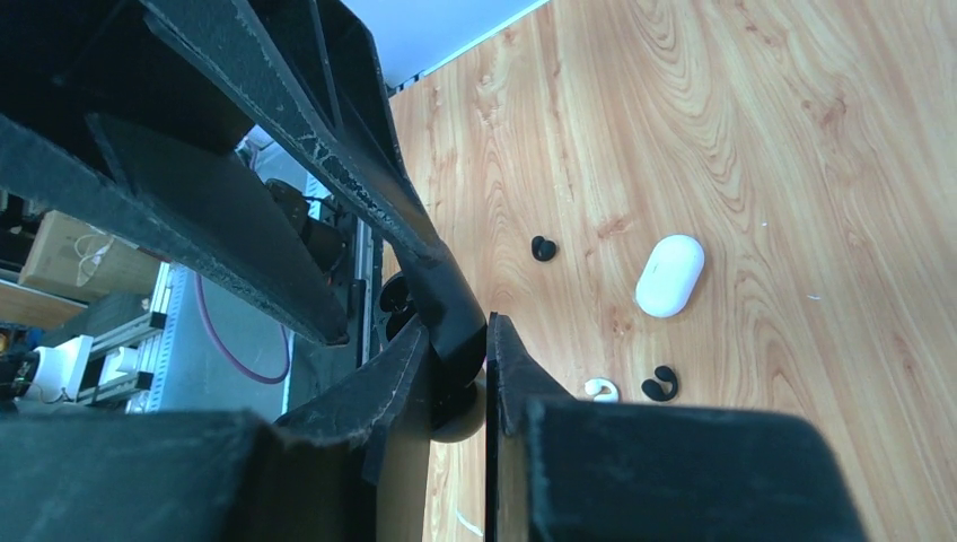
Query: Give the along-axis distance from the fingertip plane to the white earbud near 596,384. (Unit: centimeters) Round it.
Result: 10 cm
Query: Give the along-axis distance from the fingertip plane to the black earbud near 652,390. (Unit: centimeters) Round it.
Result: 8 cm
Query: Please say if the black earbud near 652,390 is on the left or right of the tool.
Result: Right
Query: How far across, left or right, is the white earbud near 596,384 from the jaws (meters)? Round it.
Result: Right 0.10 m
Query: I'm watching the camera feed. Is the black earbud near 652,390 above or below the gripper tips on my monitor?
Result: Below
